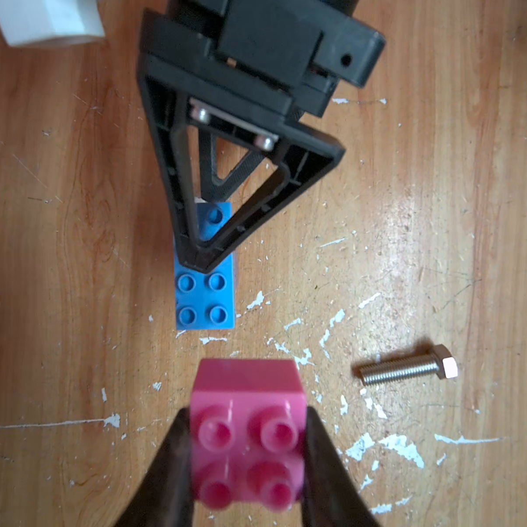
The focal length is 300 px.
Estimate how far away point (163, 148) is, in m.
0.116
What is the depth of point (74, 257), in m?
0.236
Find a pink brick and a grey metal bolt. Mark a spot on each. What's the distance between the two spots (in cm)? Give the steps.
Pink brick: at (248, 396), depth ≈ 7.6 cm
Grey metal bolt: at (438, 363), depth ≈ 21.6 cm
Offset across the image ≈ 14.7 cm
Depth offset = 21.6 − 7.6 = 14.0 cm
Straight-line distance = √(offset across the image² + depth offset²) = √(14.7² + 14.0²) = 20.3 cm
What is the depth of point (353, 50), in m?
0.087
